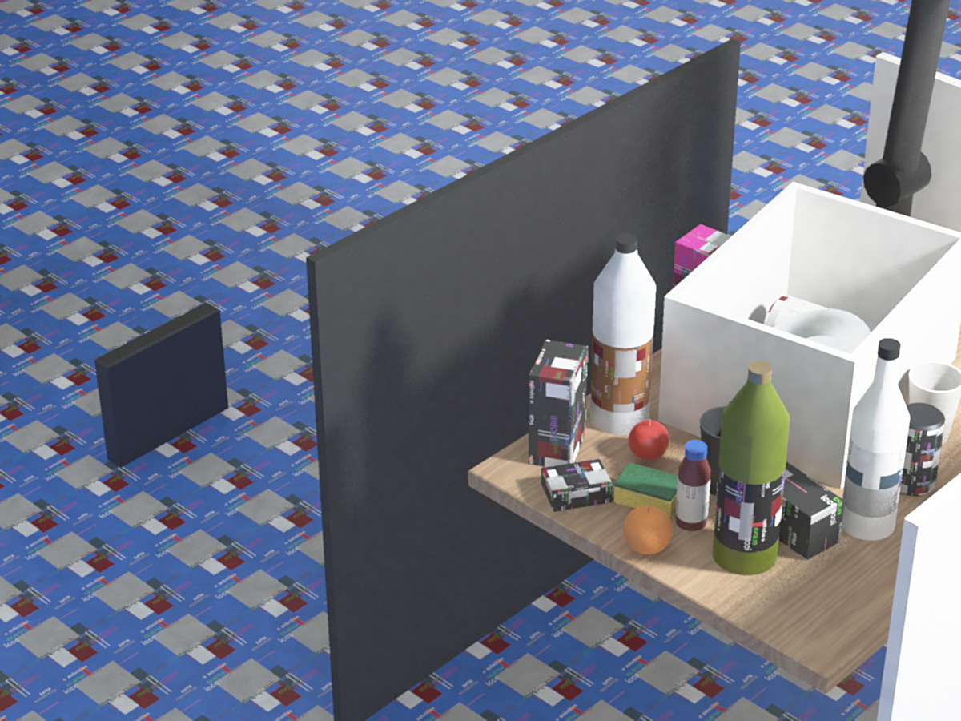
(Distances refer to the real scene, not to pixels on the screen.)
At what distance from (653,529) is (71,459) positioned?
1.782 m

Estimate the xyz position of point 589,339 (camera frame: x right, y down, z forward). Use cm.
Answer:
(19.0, -3.7, 371.6)

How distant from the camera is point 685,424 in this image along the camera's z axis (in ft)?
10.278

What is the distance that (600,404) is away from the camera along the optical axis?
311.8 centimetres

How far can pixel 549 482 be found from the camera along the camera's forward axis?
298.9 centimetres

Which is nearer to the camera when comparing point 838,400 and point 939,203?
point 838,400

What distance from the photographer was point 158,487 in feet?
13.841

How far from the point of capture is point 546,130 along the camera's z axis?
17.881 ft

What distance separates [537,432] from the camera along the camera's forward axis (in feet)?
9.967

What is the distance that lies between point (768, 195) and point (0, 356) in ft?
6.151

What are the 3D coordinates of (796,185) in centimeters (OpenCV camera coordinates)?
(49.2, -27.3, 330.3)

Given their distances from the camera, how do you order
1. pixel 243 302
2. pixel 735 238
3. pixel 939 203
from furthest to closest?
pixel 243 302 → pixel 939 203 → pixel 735 238

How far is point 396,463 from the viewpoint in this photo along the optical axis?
344.1 centimetres

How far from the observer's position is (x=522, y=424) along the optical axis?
366.8 cm

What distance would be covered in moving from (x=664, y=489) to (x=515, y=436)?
72.6 cm

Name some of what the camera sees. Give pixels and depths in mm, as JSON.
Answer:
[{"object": "bottle", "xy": [751, 476], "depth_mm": 2772}, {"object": "cup", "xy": [937, 388], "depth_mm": 3121}]

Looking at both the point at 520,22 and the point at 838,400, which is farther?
the point at 520,22

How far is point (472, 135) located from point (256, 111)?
0.583 meters
